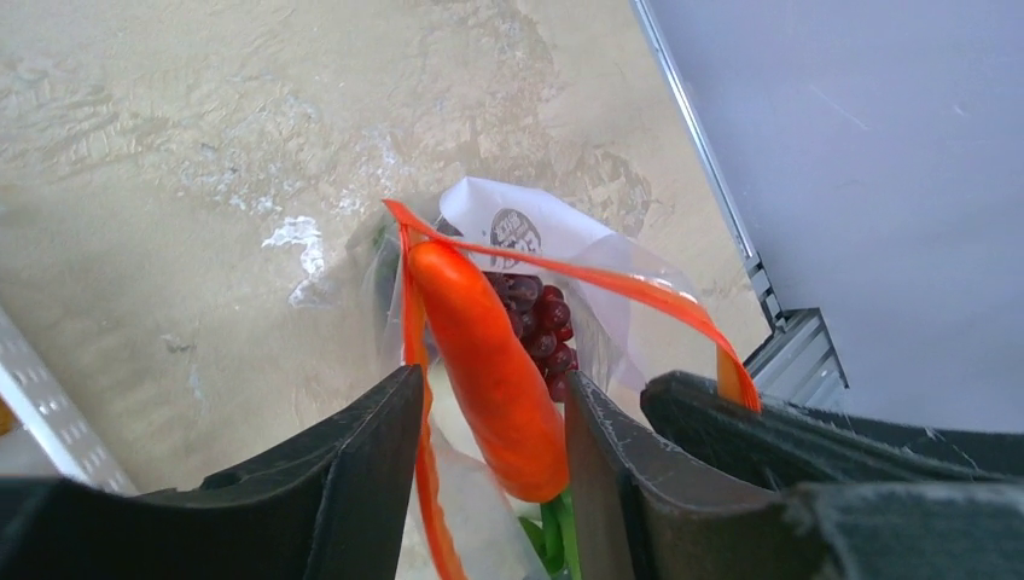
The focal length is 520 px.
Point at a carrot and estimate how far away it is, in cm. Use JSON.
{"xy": [513, 417], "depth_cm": 19.2}
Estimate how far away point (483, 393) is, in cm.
18.1
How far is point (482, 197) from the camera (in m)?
0.184
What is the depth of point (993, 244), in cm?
40.2
